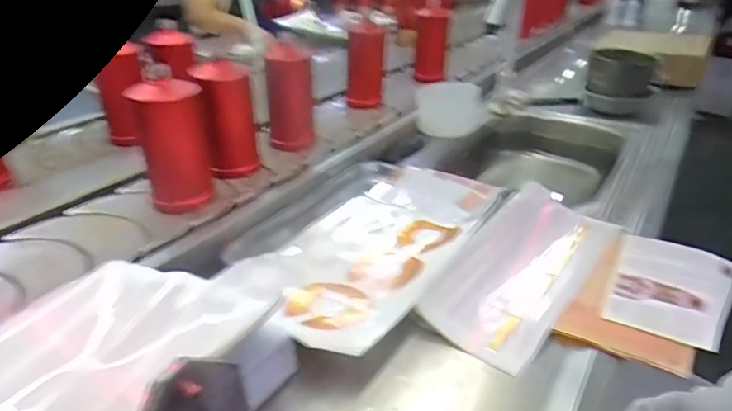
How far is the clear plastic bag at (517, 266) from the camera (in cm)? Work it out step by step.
Edges: (561, 203), (461, 349)
Physical size: about 21.3 cm
Apparent size = sqrt((561 - 461)^2 + (349 - 203)^2) = 177 px
Focal length: about 480 px
Distance = focal length * physical size / apparent size = 480 * 21.3 / 177 = 57.8 cm
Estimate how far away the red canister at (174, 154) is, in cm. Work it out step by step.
Edges: (158, 79), (194, 209)
Physical size: about 18.6 cm
Apparent size = sqrt((194 - 158)^2 + (209 - 79)^2) = 135 px
Distance = focal length * physical size / apparent size = 480 * 18.6 / 135 = 66.1 cm
